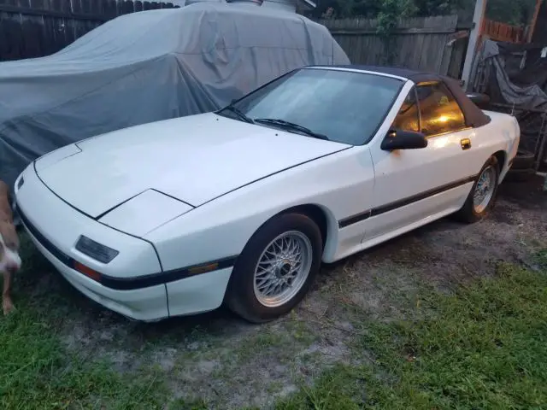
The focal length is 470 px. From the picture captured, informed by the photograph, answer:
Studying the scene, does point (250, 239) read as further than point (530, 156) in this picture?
No

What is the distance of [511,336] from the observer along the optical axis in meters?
2.99

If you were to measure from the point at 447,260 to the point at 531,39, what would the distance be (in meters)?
7.12

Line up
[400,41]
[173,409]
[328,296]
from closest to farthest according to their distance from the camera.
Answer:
[173,409] < [328,296] < [400,41]

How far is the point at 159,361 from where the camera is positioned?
2.59 m

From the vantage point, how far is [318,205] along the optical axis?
2990mm

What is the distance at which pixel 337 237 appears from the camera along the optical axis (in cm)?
321

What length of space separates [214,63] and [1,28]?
10.2 ft

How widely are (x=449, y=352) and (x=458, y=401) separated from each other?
1.26 ft

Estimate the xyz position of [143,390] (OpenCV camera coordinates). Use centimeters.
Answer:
(-65, 93, 236)

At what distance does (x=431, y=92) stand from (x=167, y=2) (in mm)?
6739

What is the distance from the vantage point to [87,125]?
173 inches

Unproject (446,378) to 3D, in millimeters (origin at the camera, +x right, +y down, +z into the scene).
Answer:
(949, 953, 2580)

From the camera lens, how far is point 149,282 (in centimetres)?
235

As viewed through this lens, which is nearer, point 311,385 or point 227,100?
point 311,385

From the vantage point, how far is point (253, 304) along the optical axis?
2.84 m

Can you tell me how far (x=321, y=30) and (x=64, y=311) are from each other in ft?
16.7

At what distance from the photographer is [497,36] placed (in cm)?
841

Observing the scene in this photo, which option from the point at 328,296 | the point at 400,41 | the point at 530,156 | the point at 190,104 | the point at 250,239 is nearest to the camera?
the point at 250,239

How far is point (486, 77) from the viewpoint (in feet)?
24.5

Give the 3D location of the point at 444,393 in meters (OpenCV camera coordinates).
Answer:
(0.92, 1.01, 2.52)

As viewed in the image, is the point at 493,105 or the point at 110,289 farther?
the point at 493,105

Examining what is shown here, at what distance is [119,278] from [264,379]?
943 millimetres
